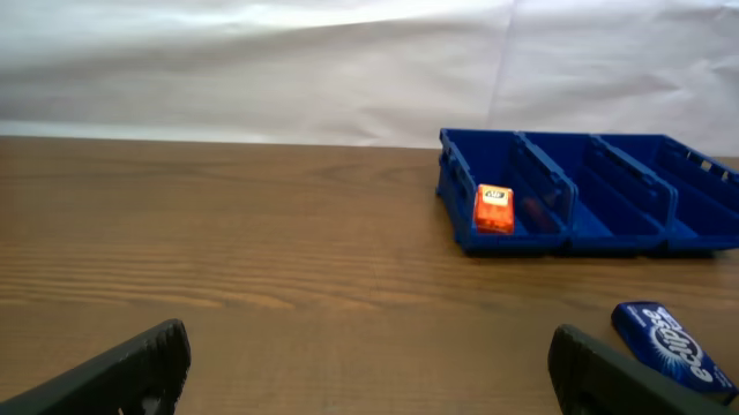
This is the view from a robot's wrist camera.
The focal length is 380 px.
The forward offset of the blue pack from the gripper's fingertips along the gripper's axis is 14 cm.
The forward offset of the orange candy from the gripper's fingertips along the gripper's axis is 30 cm.
In the wrist camera frame, the gripper points at the blue pack by going down.
The lateral offset of the orange candy from the gripper fingertips is 12 cm to the right.
